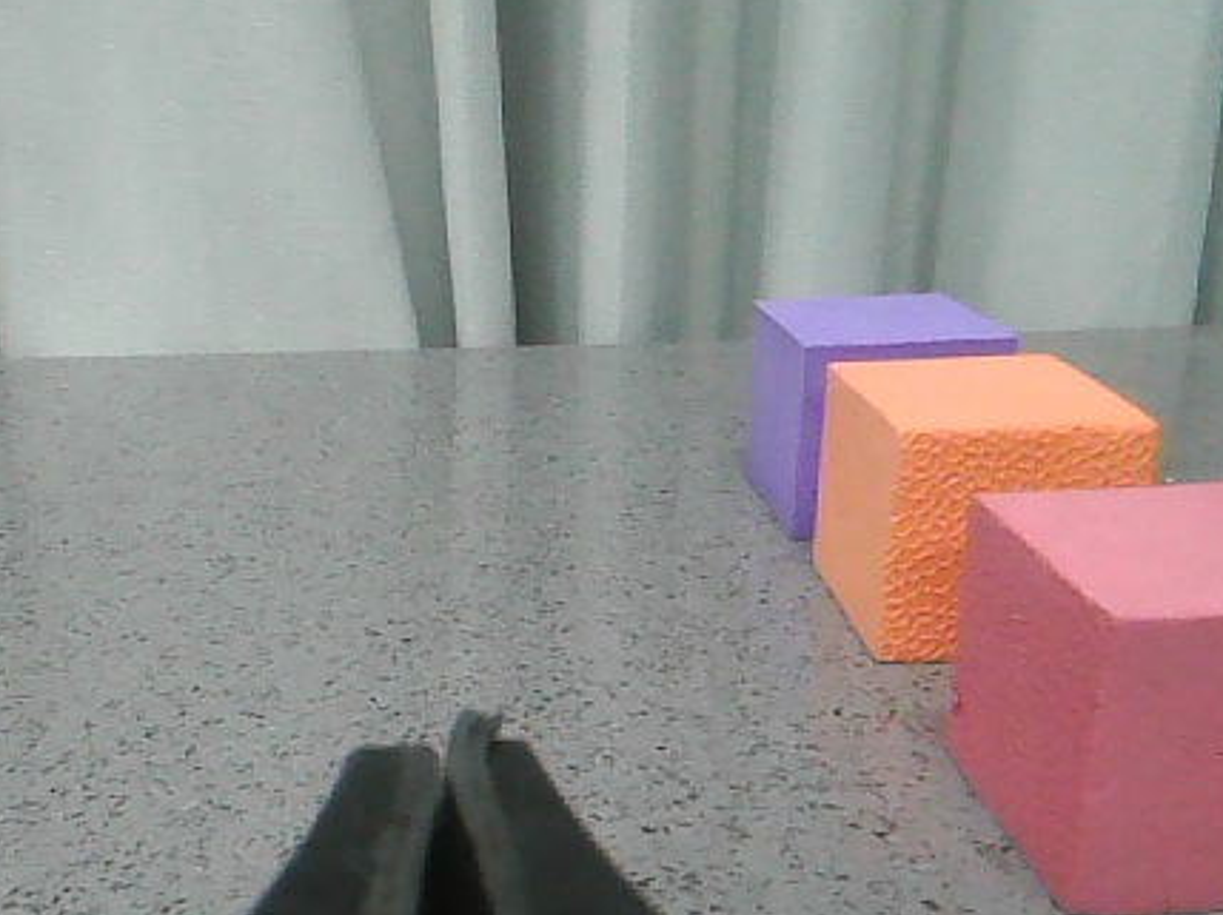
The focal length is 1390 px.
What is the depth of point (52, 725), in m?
0.330
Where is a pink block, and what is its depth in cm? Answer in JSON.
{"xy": [1147, 719], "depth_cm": 23.4}
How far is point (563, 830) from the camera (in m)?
0.100
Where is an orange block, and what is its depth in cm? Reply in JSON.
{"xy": [925, 434], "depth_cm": 32.2}
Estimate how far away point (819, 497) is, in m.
0.392
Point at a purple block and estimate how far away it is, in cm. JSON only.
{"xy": [805, 334], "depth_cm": 41.0}
